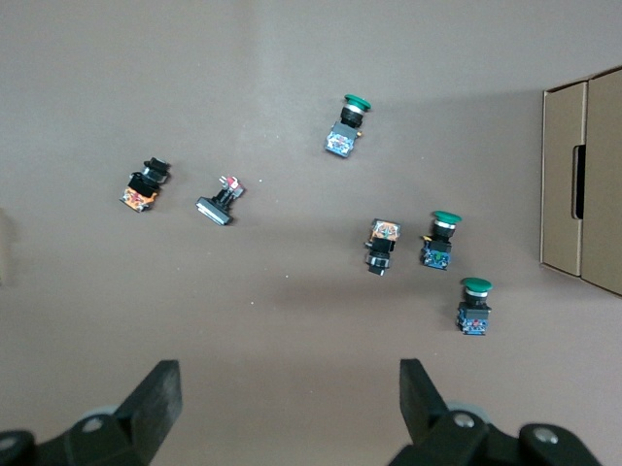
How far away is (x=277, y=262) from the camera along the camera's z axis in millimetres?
557

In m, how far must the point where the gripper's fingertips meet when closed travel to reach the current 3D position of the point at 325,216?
0.391

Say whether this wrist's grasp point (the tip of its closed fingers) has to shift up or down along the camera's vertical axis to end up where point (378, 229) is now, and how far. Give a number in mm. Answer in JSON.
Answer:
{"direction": "up", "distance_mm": 66}

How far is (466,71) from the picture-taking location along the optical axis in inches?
19.94

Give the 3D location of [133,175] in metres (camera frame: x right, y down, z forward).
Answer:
(-0.247, -0.081, 0.514)

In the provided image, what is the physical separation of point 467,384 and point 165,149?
575 millimetres

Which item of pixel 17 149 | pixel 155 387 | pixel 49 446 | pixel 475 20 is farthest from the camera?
pixel 17 149

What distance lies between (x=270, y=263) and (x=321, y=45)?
12.33 inches

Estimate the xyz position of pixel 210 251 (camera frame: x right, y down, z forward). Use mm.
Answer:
(-153, 26, 558)

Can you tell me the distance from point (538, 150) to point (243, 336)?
0.506m

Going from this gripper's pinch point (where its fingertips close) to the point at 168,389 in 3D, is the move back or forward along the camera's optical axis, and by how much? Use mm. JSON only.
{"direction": "back", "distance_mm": 24}

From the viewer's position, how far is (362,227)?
54.5cm

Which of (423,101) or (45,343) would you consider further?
(45,343)

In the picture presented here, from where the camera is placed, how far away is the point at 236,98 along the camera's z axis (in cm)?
52.2

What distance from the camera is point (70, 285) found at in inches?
22.59

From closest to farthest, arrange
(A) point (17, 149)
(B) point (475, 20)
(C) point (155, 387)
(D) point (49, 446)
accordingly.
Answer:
(D) point (49, 446) → (C) point (155, 387) → (B) point (475, 20) → (A) point (17, 149)

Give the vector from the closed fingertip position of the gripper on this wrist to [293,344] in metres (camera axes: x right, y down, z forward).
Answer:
(-0.021, 0.109, 0.414)

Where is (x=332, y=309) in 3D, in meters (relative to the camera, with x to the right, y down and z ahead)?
(0.029, 0.113, 0.567)

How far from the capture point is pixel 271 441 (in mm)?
606

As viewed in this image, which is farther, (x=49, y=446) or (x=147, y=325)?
(x=147, y=325)

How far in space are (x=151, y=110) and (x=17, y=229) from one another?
27.8cm

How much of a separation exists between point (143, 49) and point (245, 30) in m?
0.144

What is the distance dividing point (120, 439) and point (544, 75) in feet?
1.995

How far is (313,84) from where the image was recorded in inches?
20.29

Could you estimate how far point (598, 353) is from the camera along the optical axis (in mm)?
564

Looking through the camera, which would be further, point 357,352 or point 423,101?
point 357,352

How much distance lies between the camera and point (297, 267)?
21.96 inches
